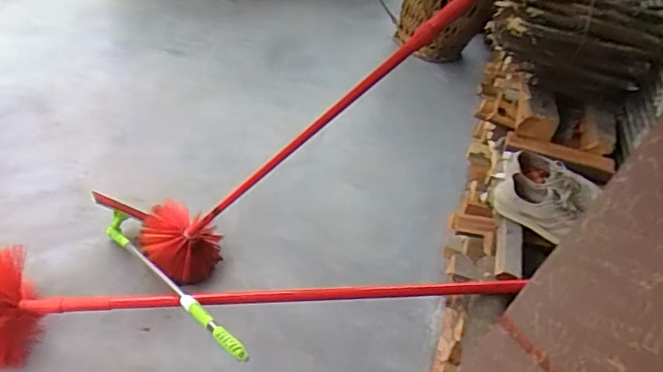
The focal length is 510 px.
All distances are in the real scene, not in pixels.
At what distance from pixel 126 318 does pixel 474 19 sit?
5.572 feet

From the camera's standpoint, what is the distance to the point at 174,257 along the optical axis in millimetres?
1277

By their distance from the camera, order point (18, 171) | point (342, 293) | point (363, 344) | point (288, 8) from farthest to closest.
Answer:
point (288, 8) → point (18, 171) → point (363, 344) → point (342, 293)

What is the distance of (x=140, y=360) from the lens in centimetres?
114.7

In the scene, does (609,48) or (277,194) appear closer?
(609,48)

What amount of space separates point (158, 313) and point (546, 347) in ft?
2.868

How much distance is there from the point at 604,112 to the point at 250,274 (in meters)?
1.087

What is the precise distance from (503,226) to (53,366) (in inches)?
42.24

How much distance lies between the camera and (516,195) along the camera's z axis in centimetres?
123.2

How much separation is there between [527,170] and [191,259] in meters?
0.881

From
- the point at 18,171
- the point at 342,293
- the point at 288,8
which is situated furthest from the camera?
the point at 288,8

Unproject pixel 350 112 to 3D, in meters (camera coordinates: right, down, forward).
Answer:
(0.066, -0.285, 1.973)

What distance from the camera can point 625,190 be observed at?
63.0 cm

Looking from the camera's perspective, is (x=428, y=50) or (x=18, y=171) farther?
(x=428, y=50)

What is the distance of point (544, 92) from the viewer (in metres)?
1.451

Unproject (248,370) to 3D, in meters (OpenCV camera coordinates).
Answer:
(-0.195, 0.422, 1.186)

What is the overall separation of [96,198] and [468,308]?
96.6 centimetres

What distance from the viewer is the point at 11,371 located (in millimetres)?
1036

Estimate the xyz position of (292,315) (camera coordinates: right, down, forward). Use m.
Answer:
(-0.101, 0.313, 1.262)

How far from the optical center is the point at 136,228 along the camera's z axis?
4.430ft

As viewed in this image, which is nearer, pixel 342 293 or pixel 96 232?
pixel 342 293

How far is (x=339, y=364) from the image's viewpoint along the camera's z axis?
124.7cm

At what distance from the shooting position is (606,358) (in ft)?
1.761
